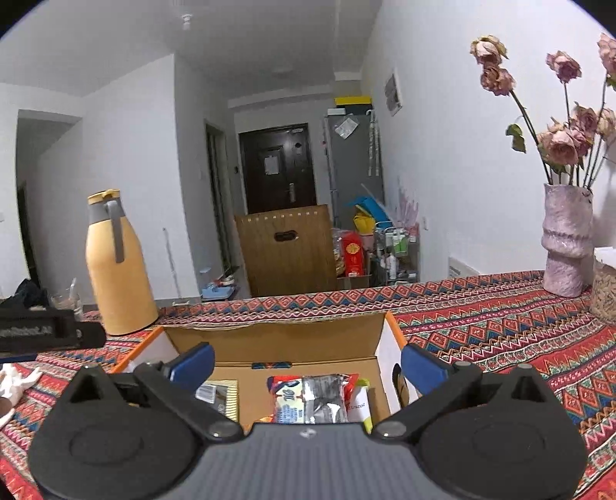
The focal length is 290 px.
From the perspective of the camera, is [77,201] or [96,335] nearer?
[96,335]

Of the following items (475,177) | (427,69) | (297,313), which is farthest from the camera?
(427,69)

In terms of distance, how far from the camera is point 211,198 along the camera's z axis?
3.320m

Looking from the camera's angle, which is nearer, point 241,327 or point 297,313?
point 241,327

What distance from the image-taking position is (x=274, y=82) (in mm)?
3552

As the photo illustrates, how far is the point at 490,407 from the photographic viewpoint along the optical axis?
5.5 centimetres

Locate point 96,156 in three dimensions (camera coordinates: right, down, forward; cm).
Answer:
(-240.1, -136.4, 235.1)

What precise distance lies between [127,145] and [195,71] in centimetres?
127.3

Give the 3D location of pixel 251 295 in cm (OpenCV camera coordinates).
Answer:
(-23.2, 7.2, 114.6)

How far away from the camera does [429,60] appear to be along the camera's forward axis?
1.114 meters

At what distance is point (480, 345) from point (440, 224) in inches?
52.23

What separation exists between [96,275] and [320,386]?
0.525 meters

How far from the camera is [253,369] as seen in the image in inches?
15.07

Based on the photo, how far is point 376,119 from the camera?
2617mm

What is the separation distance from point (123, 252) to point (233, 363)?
1.068 feet

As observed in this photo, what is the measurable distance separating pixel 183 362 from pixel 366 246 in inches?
86.01

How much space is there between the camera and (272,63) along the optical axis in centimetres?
286.2

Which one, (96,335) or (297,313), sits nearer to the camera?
(96,335)

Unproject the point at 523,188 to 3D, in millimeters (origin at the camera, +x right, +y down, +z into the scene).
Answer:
(705, -295, 715)

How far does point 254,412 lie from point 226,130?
4.452m

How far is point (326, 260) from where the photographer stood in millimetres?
1187

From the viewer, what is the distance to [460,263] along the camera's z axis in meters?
1.290

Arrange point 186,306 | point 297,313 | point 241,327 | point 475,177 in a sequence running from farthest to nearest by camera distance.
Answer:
point 475,177 → point 186,306 → point 297,313 → point 241,327
